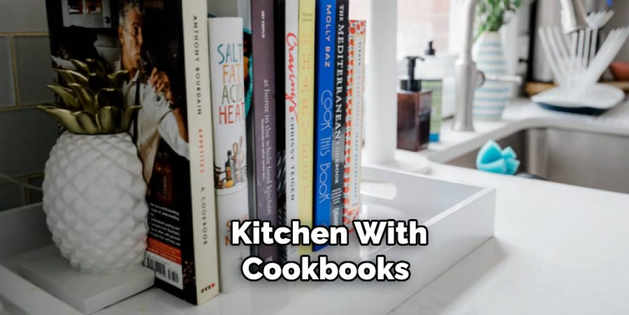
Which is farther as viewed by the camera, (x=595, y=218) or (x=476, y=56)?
(x=476, y=56)

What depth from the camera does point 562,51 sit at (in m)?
1.77

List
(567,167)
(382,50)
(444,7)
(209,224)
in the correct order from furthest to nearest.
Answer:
(444,7) > (567,167) > (382,50) > (209,224)

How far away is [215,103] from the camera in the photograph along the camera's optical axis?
0.47 m

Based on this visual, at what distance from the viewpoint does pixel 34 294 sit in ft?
1.57

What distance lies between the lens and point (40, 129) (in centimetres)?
68

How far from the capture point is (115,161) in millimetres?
492

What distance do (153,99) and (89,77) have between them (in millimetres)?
73

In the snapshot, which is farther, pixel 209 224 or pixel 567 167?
pixel 567 167

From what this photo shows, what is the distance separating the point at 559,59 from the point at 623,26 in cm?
66

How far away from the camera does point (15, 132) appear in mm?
653

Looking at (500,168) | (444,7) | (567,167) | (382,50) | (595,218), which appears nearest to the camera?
(595,218)

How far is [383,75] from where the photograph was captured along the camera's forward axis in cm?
99

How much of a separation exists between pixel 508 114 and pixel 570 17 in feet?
2.36

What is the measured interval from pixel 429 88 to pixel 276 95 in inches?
33.6

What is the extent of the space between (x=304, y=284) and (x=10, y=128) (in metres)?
0.39

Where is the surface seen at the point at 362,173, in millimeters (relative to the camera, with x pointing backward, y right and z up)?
(-841, 71, -23)

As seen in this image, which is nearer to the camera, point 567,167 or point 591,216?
point 591,216

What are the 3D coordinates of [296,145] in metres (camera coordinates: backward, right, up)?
(-0.55, -0.02, 0.01)

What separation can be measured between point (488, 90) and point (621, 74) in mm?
836

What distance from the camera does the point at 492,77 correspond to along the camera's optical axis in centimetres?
149

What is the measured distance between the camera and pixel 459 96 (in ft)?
4.65

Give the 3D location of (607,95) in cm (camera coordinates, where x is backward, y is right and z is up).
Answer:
(-176, 91, 19)
